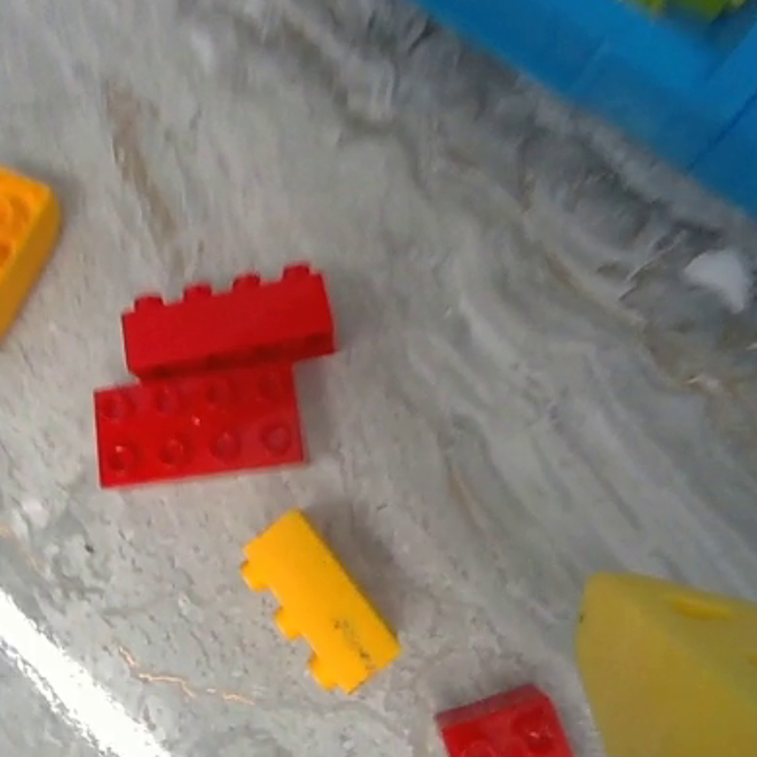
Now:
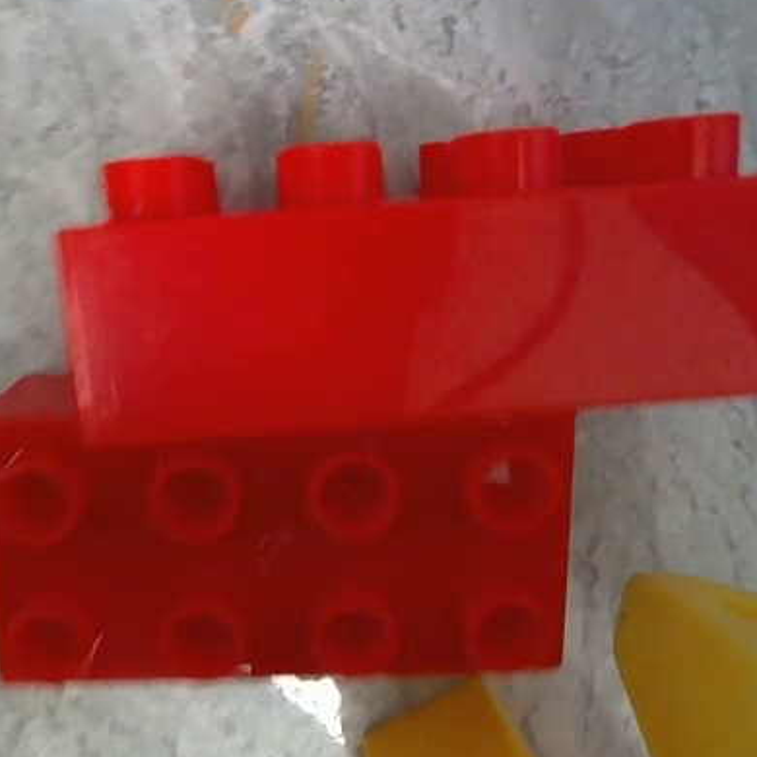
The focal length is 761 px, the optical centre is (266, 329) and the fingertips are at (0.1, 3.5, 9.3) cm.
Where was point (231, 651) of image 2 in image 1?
[183, 457]
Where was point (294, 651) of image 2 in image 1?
[205, 456]
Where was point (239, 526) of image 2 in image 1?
[180, 409]
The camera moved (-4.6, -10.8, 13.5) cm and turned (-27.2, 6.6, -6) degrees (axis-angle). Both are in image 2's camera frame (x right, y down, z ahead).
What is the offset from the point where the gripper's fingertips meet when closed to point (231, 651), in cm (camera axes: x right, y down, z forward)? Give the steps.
Match in image 1: (183, 457)
Lens distortion: small
Without the rotation = (183, 457) rotated by (27.2, -6.6, 6) degrees = (92, 71)
Shift in y = 71 - 651 = -580 px
Pixels from centre = 71 - 329 = -258 px
Depth = (focal length * move down - pixels from centre * move ahead) / shift = (761 * (-10.8) - (-258) * 13.5) / (-580) = (-8218.8 - (-3483)) / (-580) = -4735.8 / (-580) = 8.2 cm
Right of the camera = (x - centre x) * depth / focal length = (231 - 266) * 8.2 / 761 = -0.4 cm
Down from the camera = (y - centre y) * depth / focal length = (651 - 329) * 8.2 / 761 = 3.5 cm
From the fingertips = (right, down, depth) - fingertips = (-0.4, 3.5, 8.2) - (0.1, 3.5, 9.3) = (-0.5, 0.0, -1.1) cm
Would closing now pinch that exact spot? yes
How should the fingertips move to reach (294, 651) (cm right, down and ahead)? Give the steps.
Match in image 1: (205, 456)
Lens distortion: small
Without the rotation = (205, 456) rotated by (27.2, -6.6, 6) degrees = (116, 72)
Shift in y = 72 - 651 = -579 px
Pixels from centre = 72 - 329 = -257 px
Depth = (focal length * move down - pixels from centre * move ahead) / shift = (761 * (-10.8) - (-257) * 13.5) / (-579) = (-8218.8 - (-3469.5)) / (-579) = -4749.3 / (-579) = 8.2 cm
Right of the camera = (x - centre x) * depth / focal length = (294 - 266) * 8.2 / 761 = 0.3 cm
Down from the camera = (y - centre y) * depth / focal length = (651 - 329) * 8.2 / 761 = 3.5 cm
From the fingertips = (right, down, depth) - fingertips = (0.3, 3.5, 8.2) - (0.1, 3.5, 9.3) = (0.2, 0.0, -1.1) cm
Would closing now pinch that exact spot? yes
